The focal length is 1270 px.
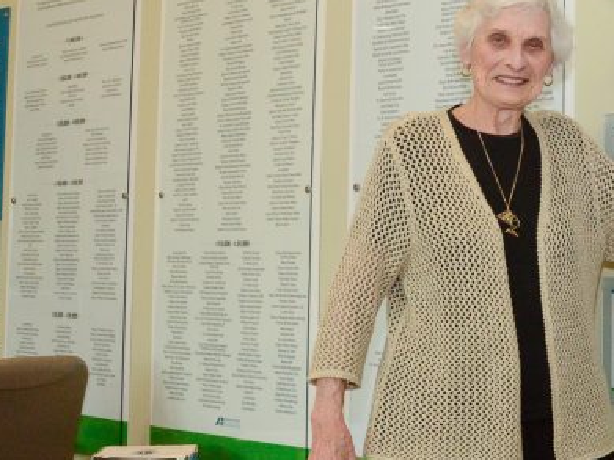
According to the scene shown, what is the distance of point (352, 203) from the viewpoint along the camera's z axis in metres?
3.18

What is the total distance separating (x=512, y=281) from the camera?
222cm

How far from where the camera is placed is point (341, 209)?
10.5 ft

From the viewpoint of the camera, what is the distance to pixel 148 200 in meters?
3.83

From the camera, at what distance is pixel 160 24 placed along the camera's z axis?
150 inches

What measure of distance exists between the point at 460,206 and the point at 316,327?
109 cm

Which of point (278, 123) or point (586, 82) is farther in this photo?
point (278, 123)

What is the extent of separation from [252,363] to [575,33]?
1302mm

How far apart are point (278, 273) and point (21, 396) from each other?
732mm

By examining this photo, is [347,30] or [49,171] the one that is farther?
[49,171]

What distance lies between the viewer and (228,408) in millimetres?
3514

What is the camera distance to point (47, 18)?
427 centimetres

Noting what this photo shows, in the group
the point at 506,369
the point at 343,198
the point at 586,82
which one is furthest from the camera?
the point at 343,198

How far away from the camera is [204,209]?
3.61 m

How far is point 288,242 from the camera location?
334cm

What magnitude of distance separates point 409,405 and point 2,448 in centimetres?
153

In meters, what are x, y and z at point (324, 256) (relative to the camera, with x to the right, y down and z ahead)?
(0.05, 0.07, 3.25)

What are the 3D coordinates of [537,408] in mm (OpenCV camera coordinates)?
(403, 313, 2199)

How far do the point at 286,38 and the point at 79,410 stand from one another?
1140 millimetres

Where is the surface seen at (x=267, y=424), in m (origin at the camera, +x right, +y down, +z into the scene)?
(-0.10, 0.51, 3.39)

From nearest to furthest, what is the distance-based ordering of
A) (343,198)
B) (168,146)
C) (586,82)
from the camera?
(586,82) → (343,198) → (168,146)

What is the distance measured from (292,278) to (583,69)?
102 cm
